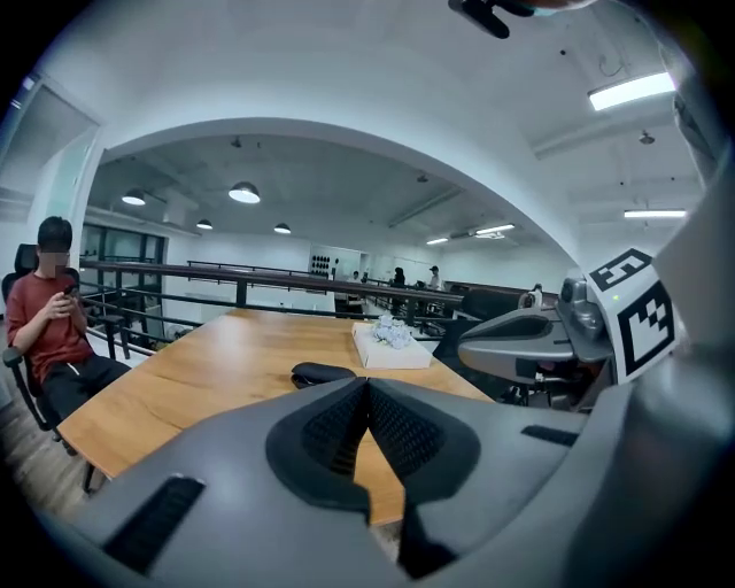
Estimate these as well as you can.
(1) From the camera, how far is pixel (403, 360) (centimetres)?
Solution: 56.6 centimetres.
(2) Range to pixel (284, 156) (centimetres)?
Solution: 262.4 centimetres.
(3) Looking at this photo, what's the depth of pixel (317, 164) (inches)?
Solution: The depth is 115.5 inches.
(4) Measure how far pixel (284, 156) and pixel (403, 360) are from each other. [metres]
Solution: Around 3.890 metres, point to point.
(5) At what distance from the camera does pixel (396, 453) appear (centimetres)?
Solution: 7.0 centimetres, roughly.
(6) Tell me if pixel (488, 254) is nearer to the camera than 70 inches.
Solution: No
